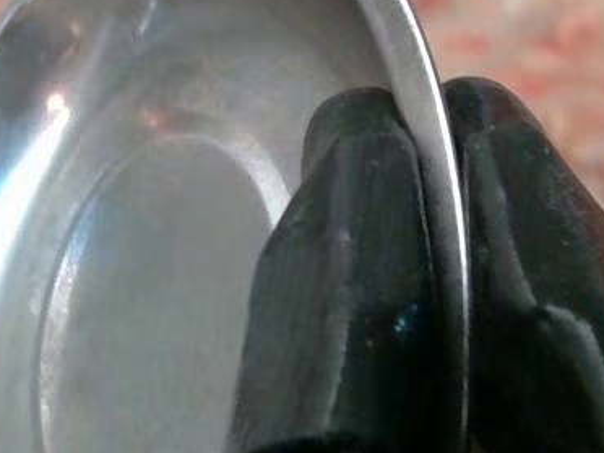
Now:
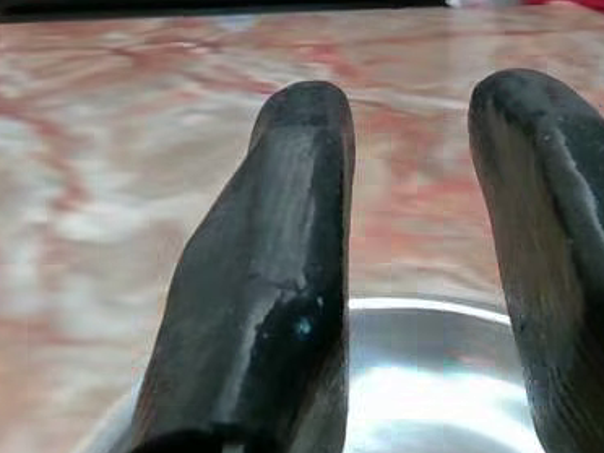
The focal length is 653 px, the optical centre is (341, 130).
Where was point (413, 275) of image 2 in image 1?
hidden
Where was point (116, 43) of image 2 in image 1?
out of view
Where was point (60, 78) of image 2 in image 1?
hidden
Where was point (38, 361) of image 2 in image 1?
out of view
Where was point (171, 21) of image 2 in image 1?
out of view
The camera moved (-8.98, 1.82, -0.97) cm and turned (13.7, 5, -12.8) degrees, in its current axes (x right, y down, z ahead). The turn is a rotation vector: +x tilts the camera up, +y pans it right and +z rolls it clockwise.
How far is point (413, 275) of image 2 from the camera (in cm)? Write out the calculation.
Match in image 1: hidden, so can't triangulate
Estimated depth ≈ 29.3 cm
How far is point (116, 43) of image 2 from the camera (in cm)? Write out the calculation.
Match in image 1: out of view, so can't triangulate
Estimated depth ≈ 71.0 cm
